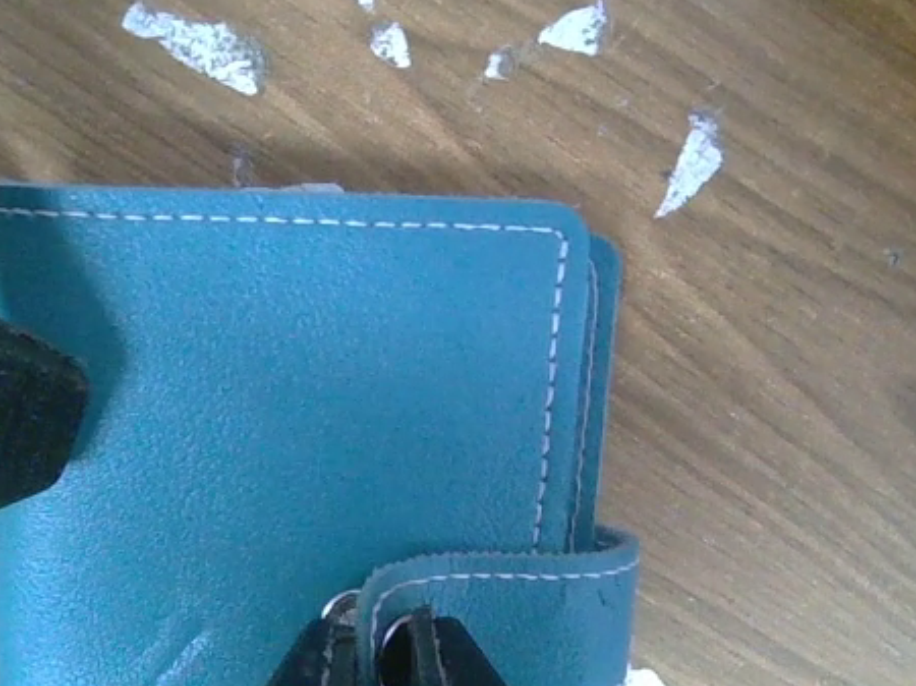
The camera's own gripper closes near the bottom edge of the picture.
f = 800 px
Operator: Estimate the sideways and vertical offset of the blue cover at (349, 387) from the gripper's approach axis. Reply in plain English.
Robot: Aligning the claw with the blue cover at (349, 387) in the gripper frame takes 4 mm to the left and 31 mm up.
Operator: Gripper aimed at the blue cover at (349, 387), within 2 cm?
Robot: No
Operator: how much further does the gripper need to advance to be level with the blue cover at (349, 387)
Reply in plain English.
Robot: Along the gripper's pointing direction, the blue cover at (349, 387) lies ahead of the fingertips by 11 mm.
